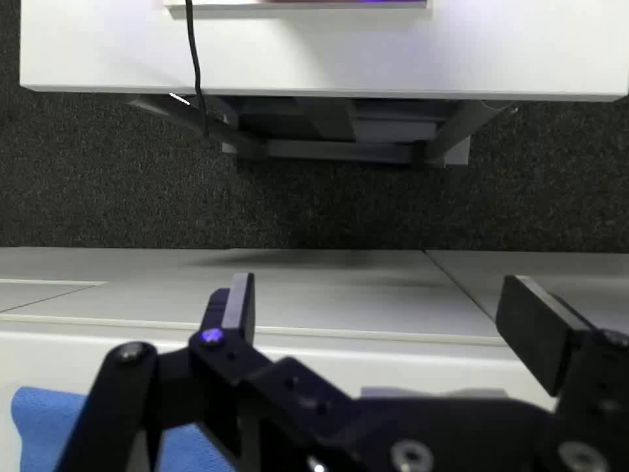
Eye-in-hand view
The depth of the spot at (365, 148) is 104 cm.
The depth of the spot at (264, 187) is 112 cm.
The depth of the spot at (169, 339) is 34 cm.
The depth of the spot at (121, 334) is 34 cm.
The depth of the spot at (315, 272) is 67 cm.
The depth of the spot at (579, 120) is 103 cm.
